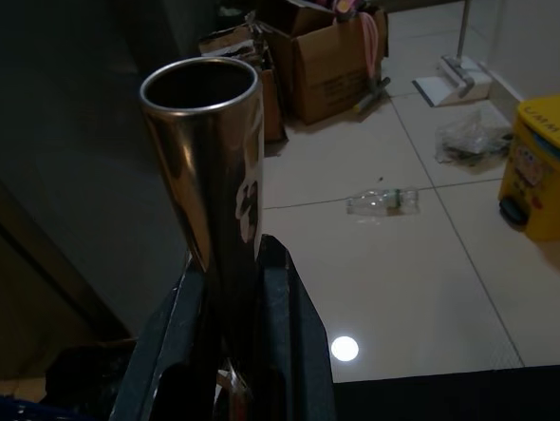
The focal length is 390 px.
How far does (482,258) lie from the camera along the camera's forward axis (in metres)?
0.91

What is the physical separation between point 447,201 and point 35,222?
96.1 cm

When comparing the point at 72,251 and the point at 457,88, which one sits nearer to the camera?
the point at 72,251

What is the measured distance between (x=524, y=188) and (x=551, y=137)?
0.17 m

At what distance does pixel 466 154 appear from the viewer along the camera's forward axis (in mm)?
1136

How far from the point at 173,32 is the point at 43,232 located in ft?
2.44

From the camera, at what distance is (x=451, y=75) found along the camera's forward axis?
1.41 meters

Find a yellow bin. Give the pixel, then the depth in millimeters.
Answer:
(548, 163), 800 millimeters

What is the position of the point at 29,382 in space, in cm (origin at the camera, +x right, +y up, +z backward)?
(-56.9, -39.1, -87.5)

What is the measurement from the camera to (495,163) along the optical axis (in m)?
1.12

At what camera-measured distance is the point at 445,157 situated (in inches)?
46.52

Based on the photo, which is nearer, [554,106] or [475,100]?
[554,106]

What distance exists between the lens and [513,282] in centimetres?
85.8

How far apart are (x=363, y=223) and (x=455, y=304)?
1.013 feet

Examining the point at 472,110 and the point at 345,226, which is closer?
the point at 345,226

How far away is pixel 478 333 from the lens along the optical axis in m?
0.80

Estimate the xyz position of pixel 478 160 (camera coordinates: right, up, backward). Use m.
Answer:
(0.599, 0.152, -1.145)

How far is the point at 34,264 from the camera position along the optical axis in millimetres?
577
